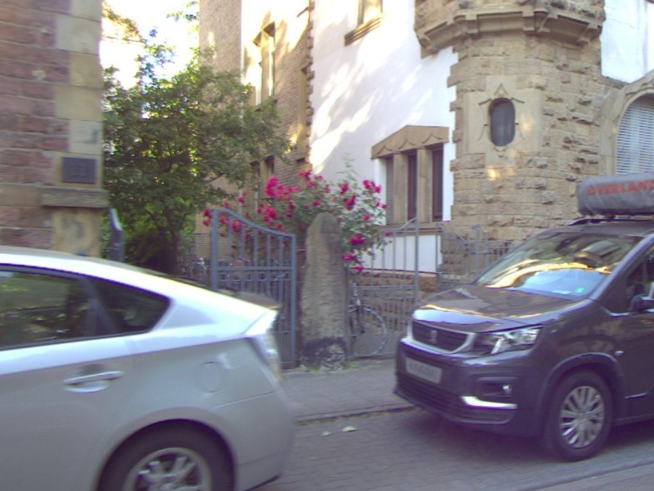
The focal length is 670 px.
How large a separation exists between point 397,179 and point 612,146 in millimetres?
3649

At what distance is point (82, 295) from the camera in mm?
3537

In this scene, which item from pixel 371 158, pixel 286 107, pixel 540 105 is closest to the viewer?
pixel 540 105

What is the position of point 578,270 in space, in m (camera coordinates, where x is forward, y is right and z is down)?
(6.81, 2.67, 0.25)

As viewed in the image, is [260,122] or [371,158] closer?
[371,158]

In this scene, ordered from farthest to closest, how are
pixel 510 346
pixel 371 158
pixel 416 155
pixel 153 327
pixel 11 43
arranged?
pixel 371 158, pixel 416 155, pixel 11 43, pixel 510 346, pixel 153 327

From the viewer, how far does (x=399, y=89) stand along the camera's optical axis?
11518 mm

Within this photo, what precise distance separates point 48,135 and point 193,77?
8079 mm

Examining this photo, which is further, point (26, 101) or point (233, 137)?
point (233, 137)

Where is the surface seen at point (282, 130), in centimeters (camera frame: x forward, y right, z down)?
(1653, -104, -268)

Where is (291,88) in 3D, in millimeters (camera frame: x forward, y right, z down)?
(17526, -862, -3887)

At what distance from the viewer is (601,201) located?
6199mm

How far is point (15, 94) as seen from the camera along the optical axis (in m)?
6.76

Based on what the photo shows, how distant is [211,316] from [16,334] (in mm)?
1029

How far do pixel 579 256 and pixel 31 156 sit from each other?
5.50 metres

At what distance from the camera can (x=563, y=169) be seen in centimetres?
969

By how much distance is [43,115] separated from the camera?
6884 millimetres

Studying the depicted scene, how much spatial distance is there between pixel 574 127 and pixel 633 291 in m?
5.28

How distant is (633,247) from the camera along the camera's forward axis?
5.25 meters

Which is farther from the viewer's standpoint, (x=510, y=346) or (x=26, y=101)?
(x=26, y=101)

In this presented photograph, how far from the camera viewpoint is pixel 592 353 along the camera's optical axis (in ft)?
15.8

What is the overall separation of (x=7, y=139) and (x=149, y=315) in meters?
3.84

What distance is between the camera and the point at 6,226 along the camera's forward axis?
675 cm
